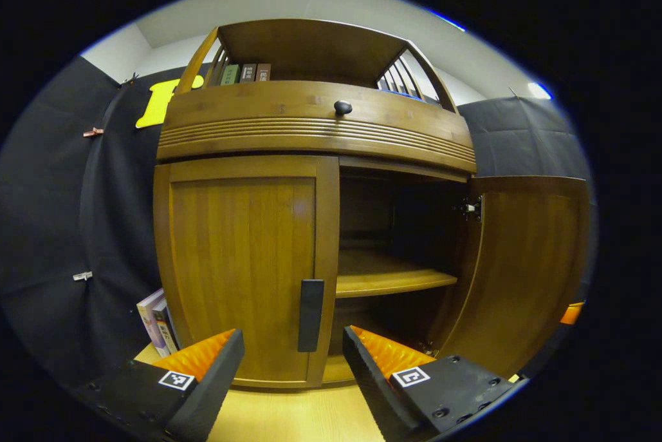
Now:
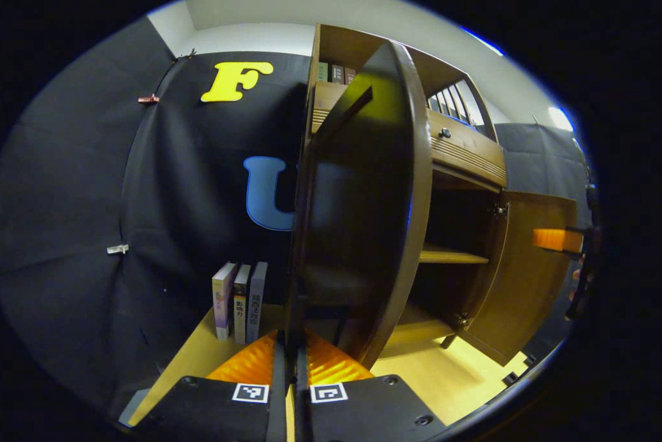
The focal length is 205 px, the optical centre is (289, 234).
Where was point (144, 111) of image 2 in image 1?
[90, 144]
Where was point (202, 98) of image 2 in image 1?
[136, 124]
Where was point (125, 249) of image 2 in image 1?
[88, 275]
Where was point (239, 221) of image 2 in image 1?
hidden
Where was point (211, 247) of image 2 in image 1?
[158, 271]
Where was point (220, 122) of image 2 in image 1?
[153, 146]
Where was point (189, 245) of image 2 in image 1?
[139, 269]
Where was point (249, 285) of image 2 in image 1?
[166, 312]
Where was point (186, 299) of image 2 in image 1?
hidden
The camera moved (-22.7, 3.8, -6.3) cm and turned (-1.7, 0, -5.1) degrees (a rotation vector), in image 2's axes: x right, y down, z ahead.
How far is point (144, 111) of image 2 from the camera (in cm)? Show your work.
In image 1: (90, 144)
Lens distortion: too large to triangulate
Depth ≈ 55.6 cm
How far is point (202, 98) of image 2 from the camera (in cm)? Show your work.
In image 1: (136, 124)
Lens distortion: too large to triangulate
Depth ≈ 61.7 cm
